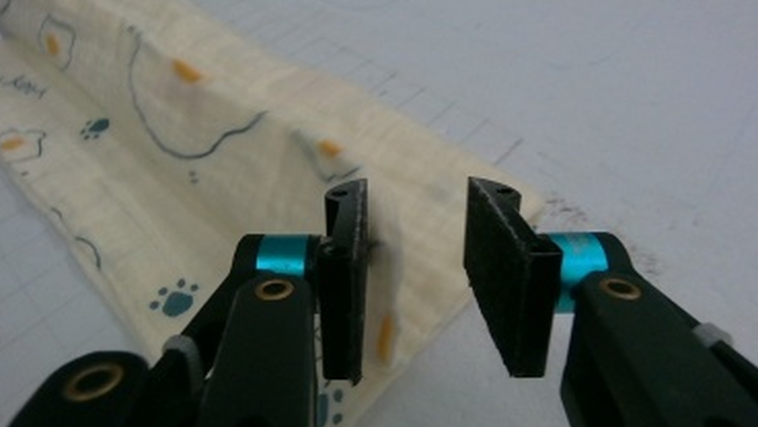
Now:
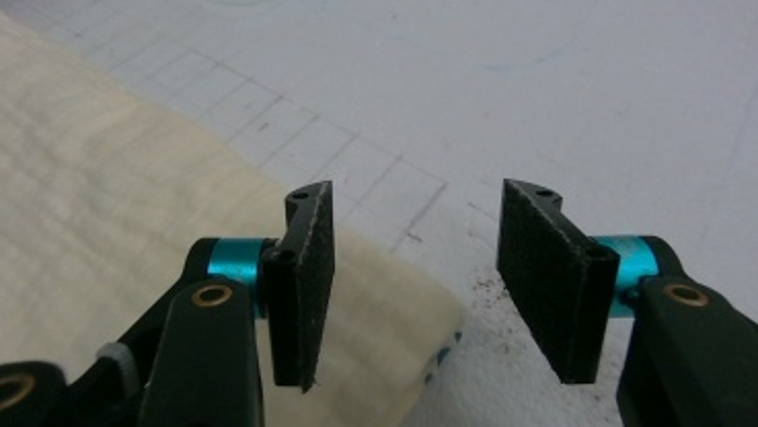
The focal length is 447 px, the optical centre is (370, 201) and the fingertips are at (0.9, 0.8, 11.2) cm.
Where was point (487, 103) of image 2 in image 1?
[550, 91]
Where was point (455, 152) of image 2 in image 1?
[526, 121]
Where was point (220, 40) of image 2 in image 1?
[343, 32]
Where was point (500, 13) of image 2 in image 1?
[560, 28]
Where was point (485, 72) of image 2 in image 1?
[549, 69]
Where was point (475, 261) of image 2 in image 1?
[544, 188]
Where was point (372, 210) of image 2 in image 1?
[467, 151]
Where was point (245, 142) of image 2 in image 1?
[370, 102]
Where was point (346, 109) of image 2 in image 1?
[444, 86]
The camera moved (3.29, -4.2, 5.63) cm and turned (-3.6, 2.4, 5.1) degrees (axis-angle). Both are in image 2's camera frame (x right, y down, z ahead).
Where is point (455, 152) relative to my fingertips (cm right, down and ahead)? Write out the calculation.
Match in image 1: (526, 121)
Lens distortion: small
Corrected for the turn = (526, 121) rotated by (3.6, -2.4, -5.1) degrees = (498, 80)
Parallax in y = 80 - 152 = -72 px
Pixels from centre = 80 - 201 = -121 px
Depth = (focal length * move down - pixels from centre * move ahead) / parallax = (447 * (-4.2) - (-121) * 5.63) / (-72) = (-1877.4 - (-681.23)) / (-72) = -1196.17 / (-72) = 16.6 cm
Right of the camera = (x - centre x) * depth / focal length = (455 - 370) * 16.6 / 447 = 3.2 cm
Down from the camera = (y - centre y) * depth / focal length = (152 - 201) * 16.6 / 447 = -1.8 cm
Offset = (right, down, depth) - fingertips = (3.2, -1.8, 16.6) - (0.9, 0.8, 11.2) = (2.3, -2.6, 5.4) cm
Between the fingers? no
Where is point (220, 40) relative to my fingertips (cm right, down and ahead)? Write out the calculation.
Match in image 1: (343, 32)
Lens distortion: small
Corrected for the turn = (343, 32) rotated by (3.6, -2.4, -5.1) degrees = (307, 2)
Parallax in x = 307 - 220 = 87 px
Pixels from centre = 307 - 370 = -63 px
Depth = (focal length * move right - pixels from centre * move ahead) / parallax = (447 * 3.29 - (-63) * 5.63) / 87 = (1470.63 - (-354.69)) / 87 = 1825.32 / 87 = 21.0 cm
Right of the camera = (x - centre x) * depth / focal length = (220 - 370) * 21.0 / 447 = -7.0 cm
Down from the camera = (y - centre y) * depth / focal length = (40 - 201) * 21.0 / 447 = -7.6 cm
Offset = (right, down, depth) - fingertips = (-7.0, -7.6, 21.0) - (0.9, 0.8, 11.2) = (-7.9, -8.4, 9.8) cm
Between the fingers? no
